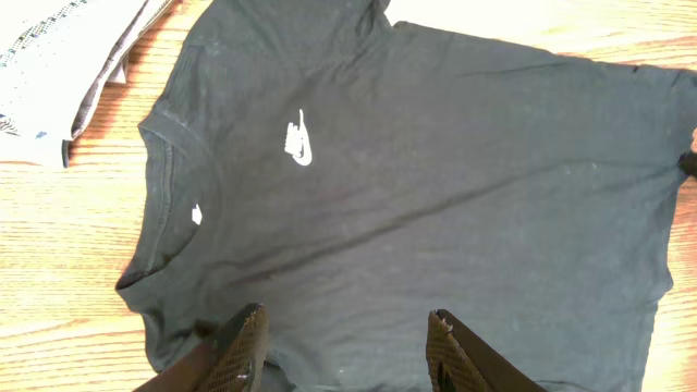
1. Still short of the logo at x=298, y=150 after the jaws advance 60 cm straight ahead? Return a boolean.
false
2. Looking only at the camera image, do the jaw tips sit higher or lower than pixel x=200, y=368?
higher
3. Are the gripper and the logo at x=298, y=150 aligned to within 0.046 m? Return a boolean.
false
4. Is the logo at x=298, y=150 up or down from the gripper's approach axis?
down
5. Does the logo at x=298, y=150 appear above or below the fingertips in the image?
above
